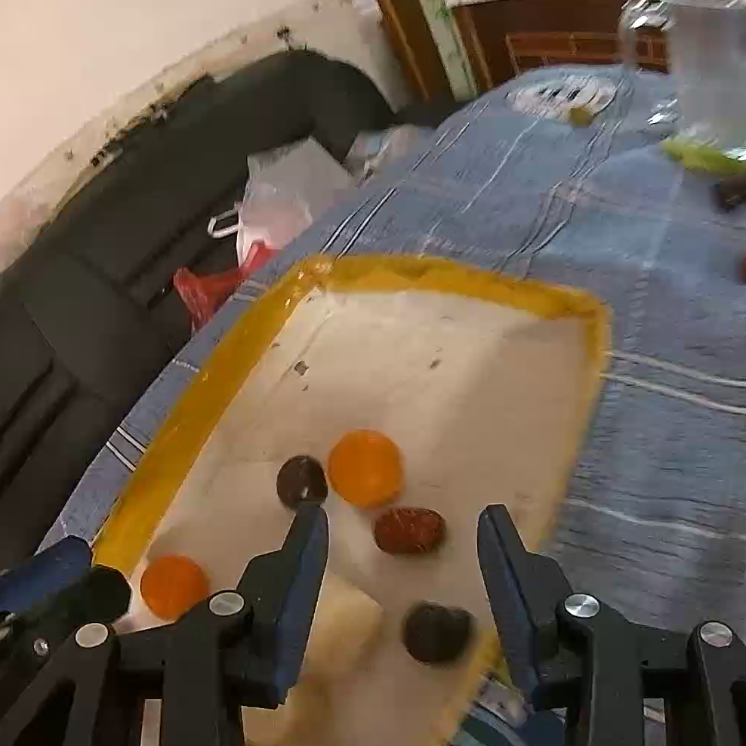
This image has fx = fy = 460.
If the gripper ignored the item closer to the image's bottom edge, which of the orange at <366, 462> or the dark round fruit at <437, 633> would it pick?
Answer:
the orange
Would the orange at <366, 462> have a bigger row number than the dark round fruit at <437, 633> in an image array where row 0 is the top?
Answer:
no
